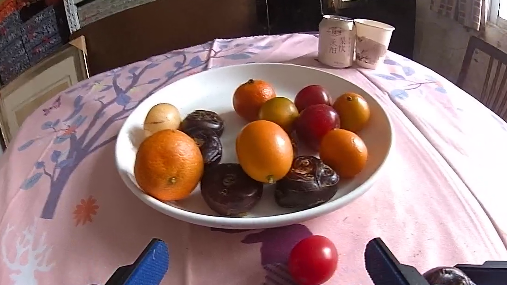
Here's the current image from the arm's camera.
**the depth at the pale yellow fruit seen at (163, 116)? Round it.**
8 in

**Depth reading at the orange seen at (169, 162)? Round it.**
5 in

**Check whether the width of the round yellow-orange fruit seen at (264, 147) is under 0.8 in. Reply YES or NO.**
NO

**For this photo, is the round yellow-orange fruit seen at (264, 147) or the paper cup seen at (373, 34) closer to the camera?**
the round yellow-orange fruit

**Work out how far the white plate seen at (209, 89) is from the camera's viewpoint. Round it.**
11 in

